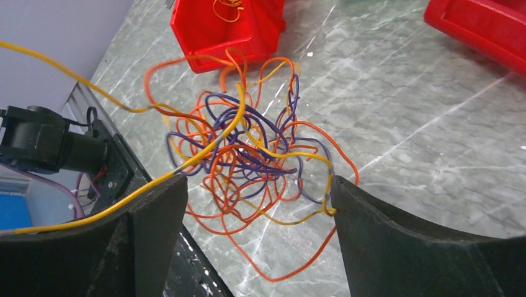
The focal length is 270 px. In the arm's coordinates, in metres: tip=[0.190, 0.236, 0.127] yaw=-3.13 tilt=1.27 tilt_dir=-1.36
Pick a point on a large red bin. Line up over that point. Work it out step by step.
Large red bin: at (484, 23)
Where the gripper would land: (333, 204)
Offset right in the picture ≈ 0.129 m
Offset up in the picture ≈ 0.107 m
Picture right, in the arm's axes = (cos(yaw), sin(yaw)) = (cos(-3.13), sin(-3.13)) = (-1.000, -0.012)
Picture up, in the arm's axes = (-sin(yaw), cos(yaw)) = (0.012, -1.000)
Move = offset right × picture right + offset up × picture up = 0.129 × (-1.000, -0.012) + 0.107 × (0.012, -1.000) = (-0.128, -0.109) m
Goal = tip + move = (0.190, 0.236) + (-0.128, -0.109) = (0.062, 0.127) m
Length of the move = √((-0.128)² + (-0.109)²) = 0.168 m
Lined up already (within 0.02 m)? 0.168 ≥ 0.02, so no
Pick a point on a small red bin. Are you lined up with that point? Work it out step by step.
Small red bin: at (207, 34)
Where the gripper would land: (333, 204)
Offset right in the picture ≈ -0.146 m
Offset up in the picture ≈ 0.236 m
Picture right, in the arm's axes = (cos(yaw), sin(yaw)) = (cos(-3.13), sin(-3.13)) = (-1.000, -0.012)
Picture up, in the arm's axes = (-sin(yaw), cos(yaw)) = (0.012, -1.000)
Move = offset right × picture right + offset up × picture up = -0.146 × (-1.000, -0.012) + 0.236 × (0.012, -1.000) = (0.149, -0.234) m
Goal = tip + move = (0.190, 0.236) + (0.149, -0.234) = (0.339, 0.002) m
Length of the move = √(0.149² + (-0.234)²) = 0.277 m
Lined up (within 0.02 m)? 0.277 ≥ 0.02, so no
